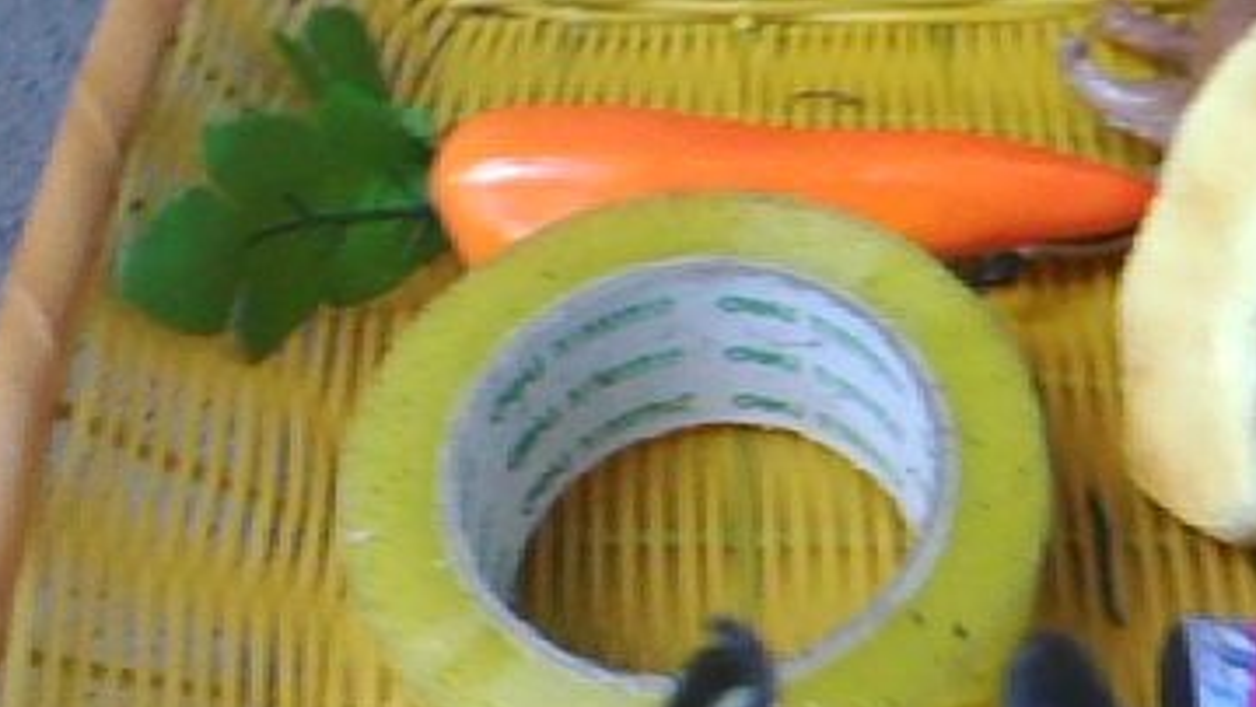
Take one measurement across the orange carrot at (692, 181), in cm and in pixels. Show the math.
Physical span ≈ 14.0 cm
Endpoints: (431, 184), (1145, 178)
Span in the image = √((1145 - 431)² + (184 - 178)²) = 714 px
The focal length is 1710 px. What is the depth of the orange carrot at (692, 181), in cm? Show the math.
Depth = focal length × physical span / span in the image = 1710 × 14.0 / 714 = 33.5 cm
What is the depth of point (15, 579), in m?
0.258
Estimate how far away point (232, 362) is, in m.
0.316
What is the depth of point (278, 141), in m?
0.317
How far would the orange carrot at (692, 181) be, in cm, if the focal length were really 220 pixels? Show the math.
Depth = focal length × physical span / span in the image = 220 × 14.0 / 714 = 4.3 cm
